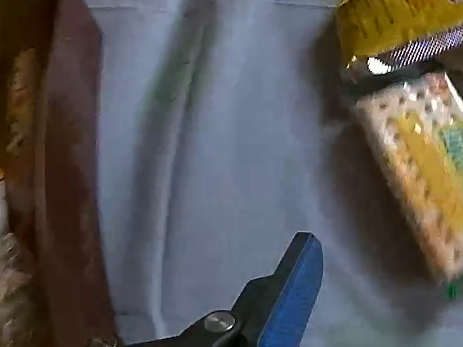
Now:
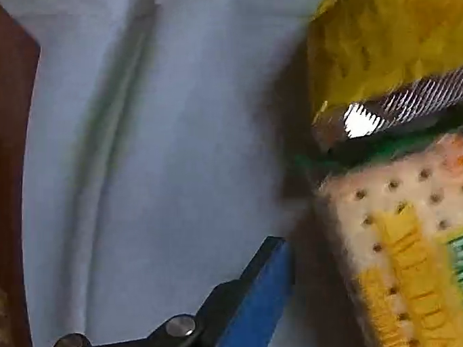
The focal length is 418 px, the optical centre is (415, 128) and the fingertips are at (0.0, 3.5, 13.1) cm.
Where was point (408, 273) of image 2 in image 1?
[418, 151]
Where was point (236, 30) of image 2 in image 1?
[278, 17]
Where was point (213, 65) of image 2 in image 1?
[264, 39]
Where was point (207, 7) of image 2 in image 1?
[253, 2]
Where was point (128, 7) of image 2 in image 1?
[180, 5]
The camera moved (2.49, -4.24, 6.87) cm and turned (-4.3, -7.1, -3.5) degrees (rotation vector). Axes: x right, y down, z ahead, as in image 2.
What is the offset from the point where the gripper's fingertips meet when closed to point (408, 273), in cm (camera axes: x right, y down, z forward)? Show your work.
Match in image 1: (418, 151)
Lens distortion: small
With the camera's turn undone = (418, 151) rotated by (4.3, 7.1, 3.5) degrees = (470, 121)
Shift in y = 121 - 273 = -152 px
Pixels from centre = 121 - 128 = -7 px
Depth = (focal length × move down - pixels from centre × move ahead) / shift = (418 × (-4.24) - (-7) × 6.87) / (-152) = (-1772.32 - (-48.09)) / (-152) = -1724.23 / (-152) = 11.3 cm
Right of the camera ≈ -0.2 cm
Down from the camera ≈ 4.1 cm
From the fingertips = (right, down, depth) - fingertips = (-0.2, 4.1, 11.3) - (0.0, 3.5, 13.1) = (-0.2, 0.6, -1.8) cm
Is that point where the fingertips would close? yes
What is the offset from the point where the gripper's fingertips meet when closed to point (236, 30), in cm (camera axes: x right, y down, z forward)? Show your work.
Match in image 1: (278, 17)
Lens distortion: large, but it mostly cancels out here
With the camera's turn undone = (278, 17) rotated by (4.3, 7.1, 3.5) degrees = (339, -20)
Shift in x = 339 - 236 = 103 px
Pixels from centre = 339 - 415 = -76 px
Depth = (focal length × move right - pixels from centre × move ahead) / shift = (418 × 2.49 - (-76) × 6.87) / 103 = (1040.82 - (-522.12)) / 103 = 1562.94 / 103 = 15.2 cm
Right of the camera ≈ -7.0 cm
Down from the camera ≈ -3.9 cm
From the fingertips = (right, down, depth) - fingertips = (-7.0, -3.9, 15.2) - (0.0, 3.5, 13.1) = (-7.0, -7.4, 2.1) cm
Is that point where the fingertips would close? no
